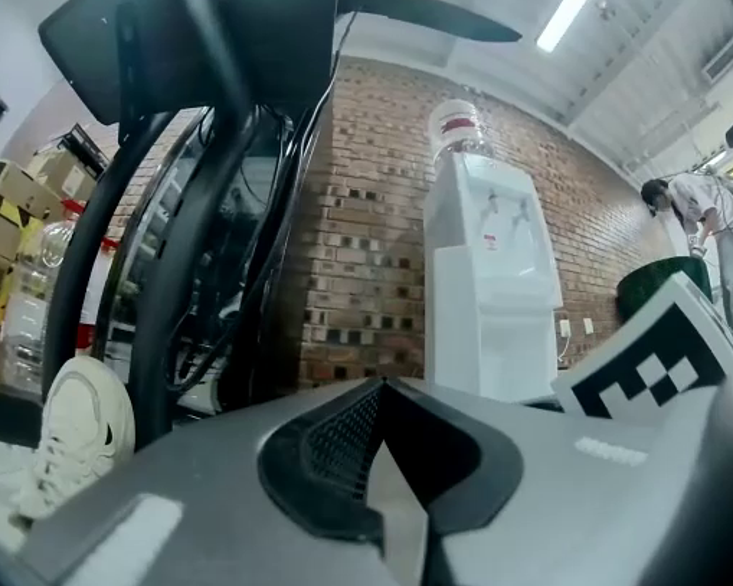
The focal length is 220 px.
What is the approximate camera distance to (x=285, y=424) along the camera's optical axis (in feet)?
0.22

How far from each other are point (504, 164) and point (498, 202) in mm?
137

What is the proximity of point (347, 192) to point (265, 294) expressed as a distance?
2.288 feet

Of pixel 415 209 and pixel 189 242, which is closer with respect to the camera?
pixel 189 242

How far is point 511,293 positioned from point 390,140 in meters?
1.00

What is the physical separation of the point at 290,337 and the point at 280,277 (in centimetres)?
19.4

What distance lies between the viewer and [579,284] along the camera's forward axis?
961 mm

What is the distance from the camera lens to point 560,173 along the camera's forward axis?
1199 mm

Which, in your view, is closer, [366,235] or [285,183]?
[285,183]

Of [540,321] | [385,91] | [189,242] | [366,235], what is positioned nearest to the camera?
[189,242]

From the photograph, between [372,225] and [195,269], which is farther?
[372,225]

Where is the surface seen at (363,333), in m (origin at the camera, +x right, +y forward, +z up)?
(-0.010, 0.751, -0.141)

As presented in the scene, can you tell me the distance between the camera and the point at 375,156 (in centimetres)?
93.7

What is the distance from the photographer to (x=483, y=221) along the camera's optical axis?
496 mm

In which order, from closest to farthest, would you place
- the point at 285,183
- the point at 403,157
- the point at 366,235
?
the point at 285,183 < the point at 366,235 < the point at 403,157

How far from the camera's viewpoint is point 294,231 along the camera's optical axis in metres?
0.43

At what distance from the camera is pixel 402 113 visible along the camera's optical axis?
3.452ft

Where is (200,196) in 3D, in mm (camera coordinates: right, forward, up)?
(-192, 203, 107)

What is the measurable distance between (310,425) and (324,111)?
67.8 cm

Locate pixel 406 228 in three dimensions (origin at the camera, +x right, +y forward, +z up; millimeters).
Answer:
(168, 869, 271)

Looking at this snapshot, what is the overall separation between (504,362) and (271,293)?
0.46 m

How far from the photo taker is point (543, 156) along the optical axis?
1209mm

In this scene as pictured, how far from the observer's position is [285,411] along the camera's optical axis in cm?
7.6
